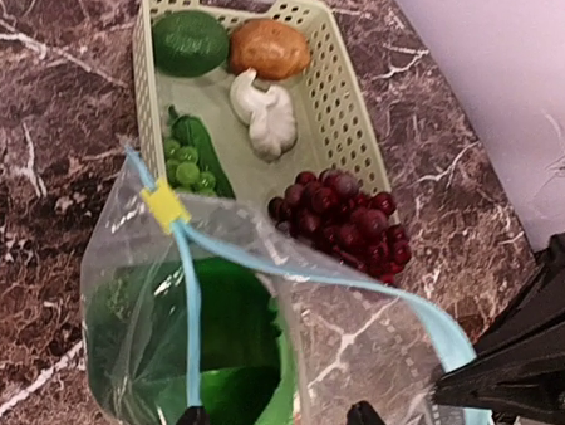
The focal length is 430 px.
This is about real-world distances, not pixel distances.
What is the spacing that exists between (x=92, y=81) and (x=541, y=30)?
653 mm

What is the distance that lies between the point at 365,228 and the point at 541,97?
20.19 inches

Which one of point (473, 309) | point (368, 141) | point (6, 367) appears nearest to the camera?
point (6, 367)

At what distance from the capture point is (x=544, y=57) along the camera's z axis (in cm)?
57.9

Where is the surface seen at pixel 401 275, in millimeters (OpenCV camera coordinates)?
(134, 72, 473)

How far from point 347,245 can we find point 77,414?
0.241 metres

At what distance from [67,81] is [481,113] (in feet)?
2.174

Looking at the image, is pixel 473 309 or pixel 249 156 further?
pixel 473 309

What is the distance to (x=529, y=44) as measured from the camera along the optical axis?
59.0 centimetres

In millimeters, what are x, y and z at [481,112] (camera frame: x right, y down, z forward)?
(359, -176, 705)

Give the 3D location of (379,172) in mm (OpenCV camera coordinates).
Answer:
(90, -36, 390)

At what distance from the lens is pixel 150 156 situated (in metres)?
0.318

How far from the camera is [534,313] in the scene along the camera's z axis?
15.4 centimetres

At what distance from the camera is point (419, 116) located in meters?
0.589

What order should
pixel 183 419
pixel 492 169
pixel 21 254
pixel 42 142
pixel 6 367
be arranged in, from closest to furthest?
pixel 183 419
pixel 6 367
pixel 21 254
pixel 42 142
pixel 492 169

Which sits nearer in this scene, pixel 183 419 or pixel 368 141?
pixel 183 419

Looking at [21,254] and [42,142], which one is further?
[42,142]

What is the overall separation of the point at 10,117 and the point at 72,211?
104 millimetres

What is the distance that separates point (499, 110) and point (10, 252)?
737 millimetres

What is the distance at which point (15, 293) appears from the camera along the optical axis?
28.1 centimetres

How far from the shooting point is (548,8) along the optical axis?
1.778ft

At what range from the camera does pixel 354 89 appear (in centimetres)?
40.9

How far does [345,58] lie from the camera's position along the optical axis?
1.370 ft
